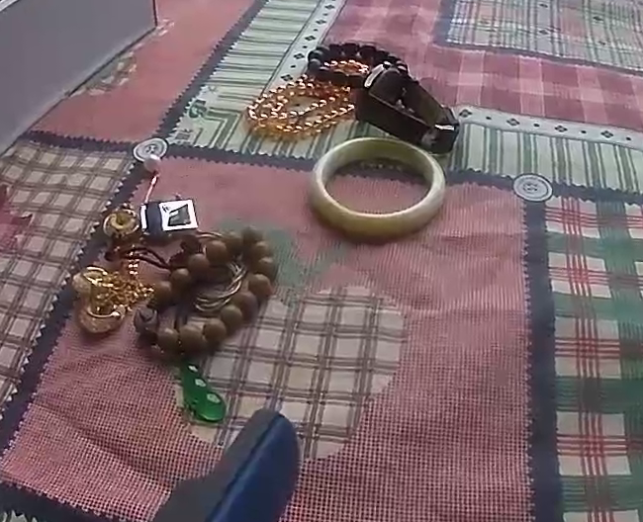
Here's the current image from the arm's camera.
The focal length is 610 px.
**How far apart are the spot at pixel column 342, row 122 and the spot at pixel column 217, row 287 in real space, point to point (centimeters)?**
15.3 cm

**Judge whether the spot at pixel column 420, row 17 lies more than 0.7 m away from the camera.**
no

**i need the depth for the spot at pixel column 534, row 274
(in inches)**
11.9 in

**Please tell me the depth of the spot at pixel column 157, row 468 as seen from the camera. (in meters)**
0.246 m

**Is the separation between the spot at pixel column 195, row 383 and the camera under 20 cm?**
no

